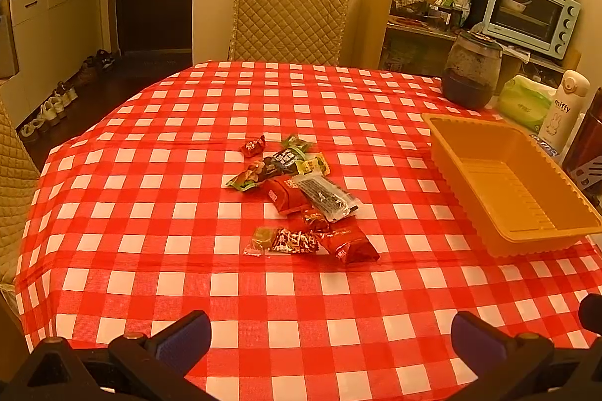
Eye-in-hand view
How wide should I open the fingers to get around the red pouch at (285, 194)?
3.5 centimetres
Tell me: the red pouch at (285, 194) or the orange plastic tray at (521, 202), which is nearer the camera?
The red pouch
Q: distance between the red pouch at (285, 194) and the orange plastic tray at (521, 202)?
36.3 centimetres
